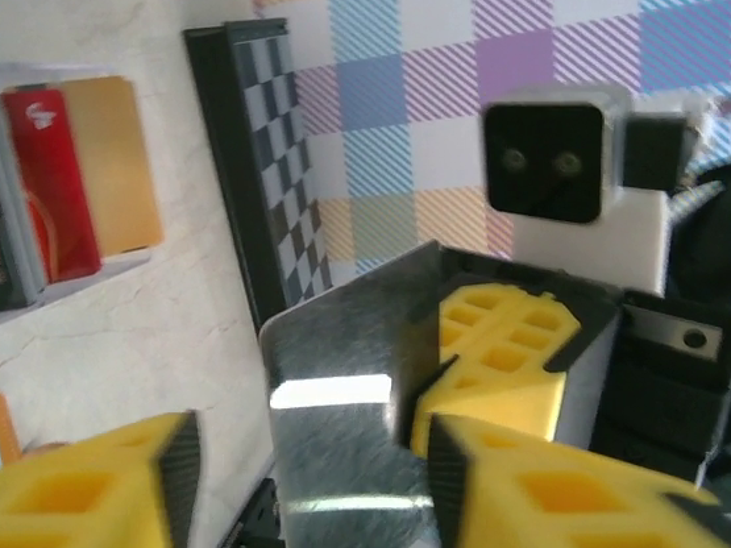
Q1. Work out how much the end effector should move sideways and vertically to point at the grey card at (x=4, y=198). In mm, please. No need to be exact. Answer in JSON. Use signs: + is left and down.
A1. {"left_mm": 121, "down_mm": 0}

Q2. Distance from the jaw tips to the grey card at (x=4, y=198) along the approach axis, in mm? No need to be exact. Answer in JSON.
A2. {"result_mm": 123}

